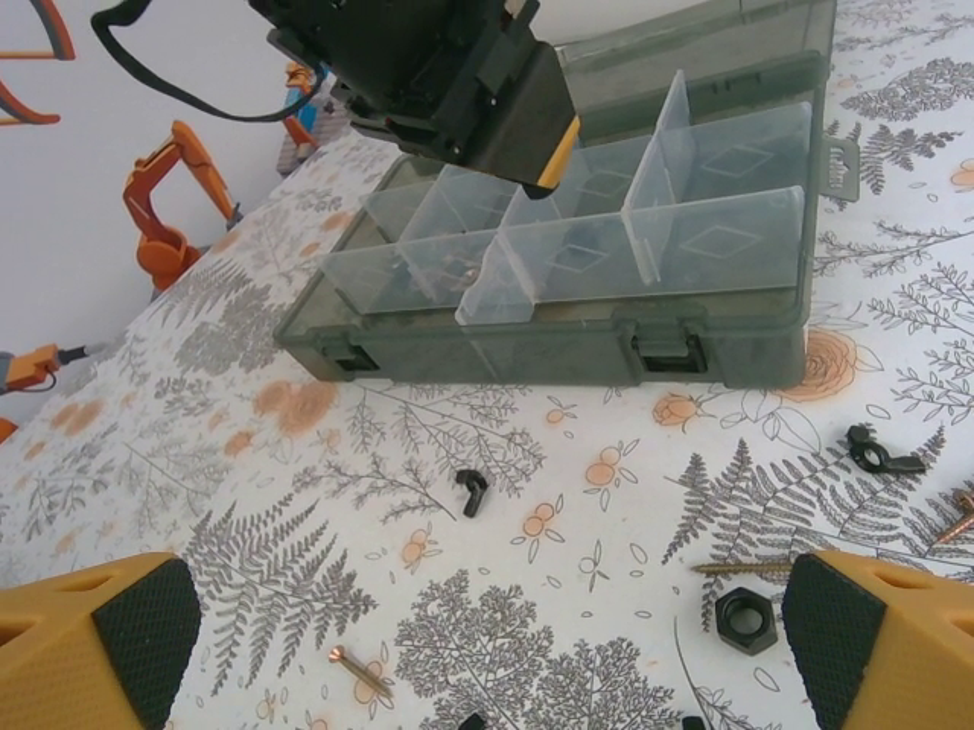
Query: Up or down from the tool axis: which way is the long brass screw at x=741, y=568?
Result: In the tool frame, the vertical direction toward the long brass screw at x=741, y=568 is down.
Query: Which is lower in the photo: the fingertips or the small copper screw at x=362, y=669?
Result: In the photo, the small copper screw at x=362, y=669 appears lower than the fingertips.
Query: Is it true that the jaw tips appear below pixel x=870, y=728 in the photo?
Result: No.
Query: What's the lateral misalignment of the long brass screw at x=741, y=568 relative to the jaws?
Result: Maybe 9.0 cm to the right.
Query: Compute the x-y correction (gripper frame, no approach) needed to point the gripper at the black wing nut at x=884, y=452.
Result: The alignment correction needed for the black wing nut at x=884, y=452 in the gripper's own frame is 13.8 cm to the right and 4.8 cm down.
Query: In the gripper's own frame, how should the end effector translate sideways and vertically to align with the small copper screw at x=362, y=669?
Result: It's 5.4 cm to the left and 15.5 cm down in the gripper's frame.
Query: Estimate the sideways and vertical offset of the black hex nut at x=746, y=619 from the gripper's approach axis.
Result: The in-plane displacement from the gripper axis to the black hex nut at x=746, y=619 amounts to 8.6 cm to the right and 9.3 cm down.
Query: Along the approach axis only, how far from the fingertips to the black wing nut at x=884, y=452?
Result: Something like 10.4 cm.
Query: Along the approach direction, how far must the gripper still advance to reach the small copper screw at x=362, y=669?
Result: Roughly 9.9 cm.
